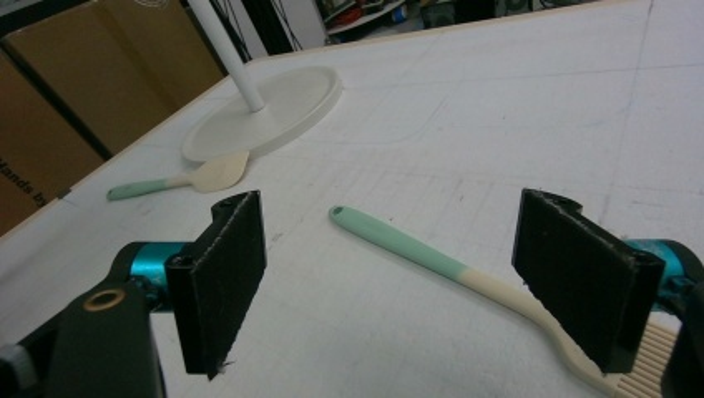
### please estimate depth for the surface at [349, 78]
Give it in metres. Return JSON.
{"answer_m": 0.437}

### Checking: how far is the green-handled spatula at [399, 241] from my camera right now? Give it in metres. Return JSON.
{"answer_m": 0.202}

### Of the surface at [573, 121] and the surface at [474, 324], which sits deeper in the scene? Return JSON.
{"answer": "surface at [573, 121]"}

